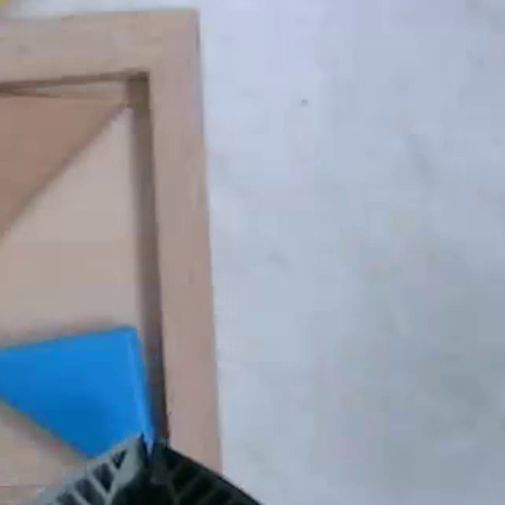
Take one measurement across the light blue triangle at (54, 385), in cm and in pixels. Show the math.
Actual size ≈ 2.0 cm
Opposite edges: (46, 340), (64, 442)
Size in pixels = √((64 − 46)² + (442 − 340)²) = 104 px
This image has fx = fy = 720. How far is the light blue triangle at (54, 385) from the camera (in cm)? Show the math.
Depth = focal length × actual size ÷ size in pixels = 720 × 2.0 ÷ 104 = 13.8 cm
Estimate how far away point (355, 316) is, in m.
0.139
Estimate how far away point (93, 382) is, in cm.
13.4
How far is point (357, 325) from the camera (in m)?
0.139
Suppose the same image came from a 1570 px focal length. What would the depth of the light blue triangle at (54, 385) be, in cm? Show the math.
Depth = focal length × actual size ÷ size in pixels = 1570 × 2.0 ÷ 104 = 30.2 cm
